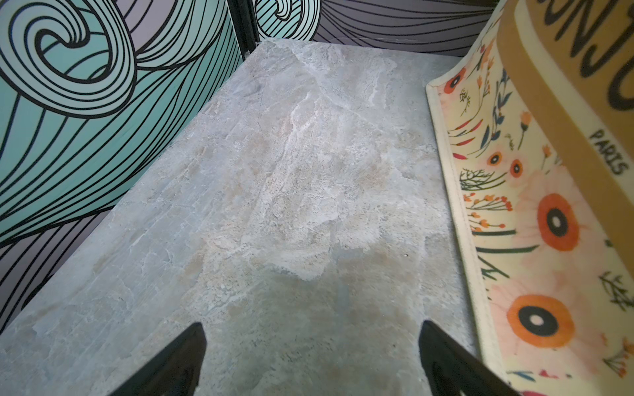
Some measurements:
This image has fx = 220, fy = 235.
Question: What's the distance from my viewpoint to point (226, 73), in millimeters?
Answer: Looks like 390 millimeters.

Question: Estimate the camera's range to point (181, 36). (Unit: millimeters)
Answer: Looks like 296 millimeters.

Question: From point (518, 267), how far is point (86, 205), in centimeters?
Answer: Best guess: 38.5 centimeters.

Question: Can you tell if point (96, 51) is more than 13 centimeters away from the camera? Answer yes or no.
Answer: Yes.

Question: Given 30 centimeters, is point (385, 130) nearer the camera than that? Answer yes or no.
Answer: Yes.

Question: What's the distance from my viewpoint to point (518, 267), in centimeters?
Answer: Around 14.9 centimeters.

